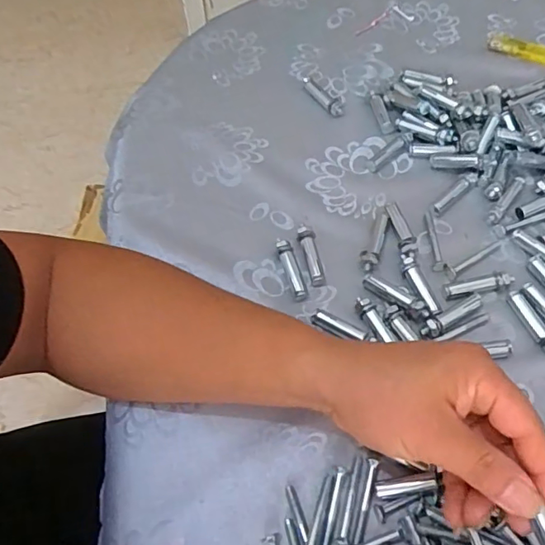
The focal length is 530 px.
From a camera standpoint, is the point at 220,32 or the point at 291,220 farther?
the point at 220,32

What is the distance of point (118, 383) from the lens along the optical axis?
34.8 centimetres

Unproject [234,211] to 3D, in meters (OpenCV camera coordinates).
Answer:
(-0.033, -0.053, 0.460)

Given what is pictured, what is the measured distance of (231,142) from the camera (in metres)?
0.497

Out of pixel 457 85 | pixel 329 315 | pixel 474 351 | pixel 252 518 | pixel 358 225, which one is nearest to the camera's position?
pixel 474 351

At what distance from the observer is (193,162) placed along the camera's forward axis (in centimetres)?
48.6

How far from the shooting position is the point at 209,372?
1.056ft

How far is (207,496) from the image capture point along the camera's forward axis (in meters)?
0.349

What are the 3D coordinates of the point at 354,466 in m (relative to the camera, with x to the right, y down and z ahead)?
(0.055, 0.129, 0.351)

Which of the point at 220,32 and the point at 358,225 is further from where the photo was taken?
the point at 220,32

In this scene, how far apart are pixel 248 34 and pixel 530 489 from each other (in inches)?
19.82

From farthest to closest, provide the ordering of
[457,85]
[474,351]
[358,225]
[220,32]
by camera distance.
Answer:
[220,32] > [457,85] > [358,225] > [474,351]

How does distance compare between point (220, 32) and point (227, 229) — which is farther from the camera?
point (220, 32)

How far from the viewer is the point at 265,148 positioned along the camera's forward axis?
49.0cm

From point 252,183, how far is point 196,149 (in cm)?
6.5

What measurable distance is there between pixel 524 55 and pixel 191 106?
34.5 centimetres

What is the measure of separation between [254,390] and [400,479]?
114mm

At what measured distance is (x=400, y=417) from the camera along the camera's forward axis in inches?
10.58

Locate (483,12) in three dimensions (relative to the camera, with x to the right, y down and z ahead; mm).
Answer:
(233, -287, 572)

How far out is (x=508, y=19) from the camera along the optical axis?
57.1cm

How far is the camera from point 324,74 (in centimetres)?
53.1

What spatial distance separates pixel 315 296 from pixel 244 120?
198 mm

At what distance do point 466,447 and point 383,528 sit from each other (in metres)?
0.103
